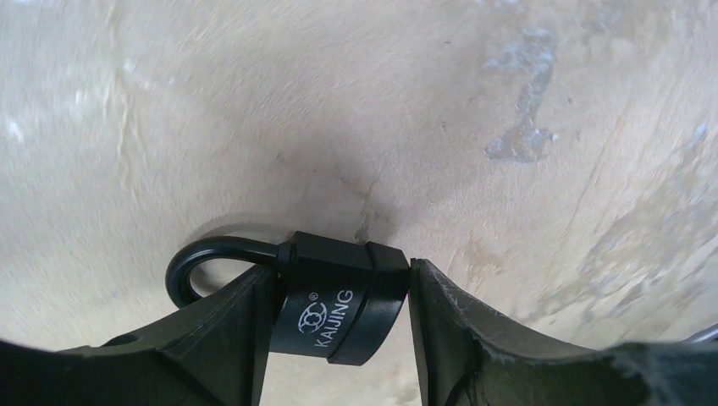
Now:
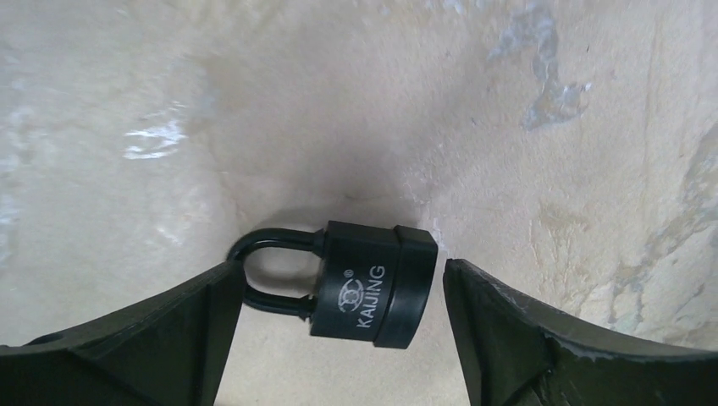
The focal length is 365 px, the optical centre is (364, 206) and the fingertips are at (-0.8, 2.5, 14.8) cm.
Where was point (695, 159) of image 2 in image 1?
[603, 238]
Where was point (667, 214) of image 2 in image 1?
[564, 279]
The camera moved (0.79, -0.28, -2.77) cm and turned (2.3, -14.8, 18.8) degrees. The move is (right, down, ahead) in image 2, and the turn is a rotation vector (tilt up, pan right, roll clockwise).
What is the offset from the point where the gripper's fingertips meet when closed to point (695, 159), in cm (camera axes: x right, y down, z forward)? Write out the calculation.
Match in image 1: (603, 238)
Lens distortion: small
Corrected for the turn = (603, 238) rotated by (-2.3, 14.8, -18.8) degrees = (767, 146)
Disparity in x = 767 − 695 = 72 px
Pixels from centre = 767 − 364 = 403 px
Depth = (focal length × move right − pixels from centre × move ahead) ÷ disparity = (365 × 0.79 − 403 × (-2.77)) ÷ 72 = (288.35 − (-1116.31)) ÷ 72 = 1404.66 ÷ 72 = 19.5 cm
Right of the camera ≈ 17.9 cm
Down from the camera ≈ -2.6 cm
Offset = (right, down, depth) − fingertips = (17.9, -2.6, 19.5) − (-0.8, 2.5, 14.8) = (18.7, -5.1, 4.7) cm
Is that point where the fingertips would close? no
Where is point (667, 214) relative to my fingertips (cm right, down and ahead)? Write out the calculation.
Match in image 1: (564, 279)
Lens distortion: small
Corrected for the turn = (564, 279) rotated by (-2.3, 14.8, -18.8) degrees = (731, 210)
Disparity in x = 731 − 667 = 64 px
Pixels from centre = 731 − 364 = 367 px
Depth = (focal length × move right − pixels from centre × move ahead) ÷ disparity = (365 × 0.79 − 367 × (-2.77)) ÷ 64 = (288.35 − (-1016.59)) ÷ 64 = 1304.94 ÷ 64 = 20.4 cm
Right of the camera ≈ 17.2 cm
Down from the camera ≈ 0.4 cm
Offset = (right, down, depth) − fingertips = (17.2, 0.4, 20.4) − (-0.8, 2.5, 14.8) = (18.0, -2.1, 5.6) cm
Is that point where the fingertips would close? no
